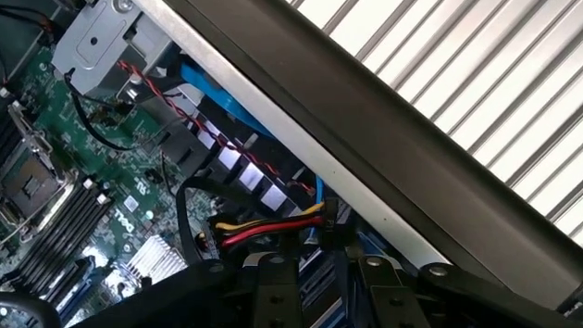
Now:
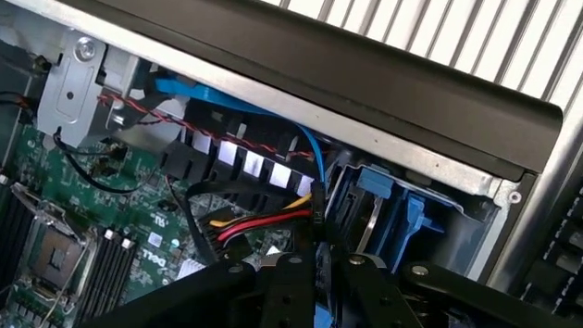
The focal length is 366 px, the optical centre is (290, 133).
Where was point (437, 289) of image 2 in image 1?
on the gripper
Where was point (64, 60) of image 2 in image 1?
[99, 4]
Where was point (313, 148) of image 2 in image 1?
[316, 186]
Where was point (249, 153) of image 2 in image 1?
[250, 165]
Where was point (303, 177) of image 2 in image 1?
[296, 208]
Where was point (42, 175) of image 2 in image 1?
[43, 101]
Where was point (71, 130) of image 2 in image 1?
[84, 76]
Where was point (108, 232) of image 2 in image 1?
[88, 181]
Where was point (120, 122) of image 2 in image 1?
[132, 97]
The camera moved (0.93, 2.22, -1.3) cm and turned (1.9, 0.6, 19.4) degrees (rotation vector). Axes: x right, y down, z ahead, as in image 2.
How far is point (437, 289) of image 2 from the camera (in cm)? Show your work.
Same point in image 1: it moves with the camera, so can't triangulate
Depth by eye ≈ 9.4 cm
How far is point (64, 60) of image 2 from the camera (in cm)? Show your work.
Same point in image 1: (99, 4)
Lens distortion: small
Corrected for the turn = (99, 4) rotated by (-1.9, -0.6, -19.4) degrees = (66, 87)
Disparity in y = 87 - 60 = 27 px
Pixels from centre = 87 - 133 = -46 px
Depth = (focal length · move down - pixels from centre · move ahead) / disparity = (366 · 2.22 - (-46) · (-1.3)) / 27 = (812.52 - 59.8) / 27 = 752.72 / 27 = 27.9 cm
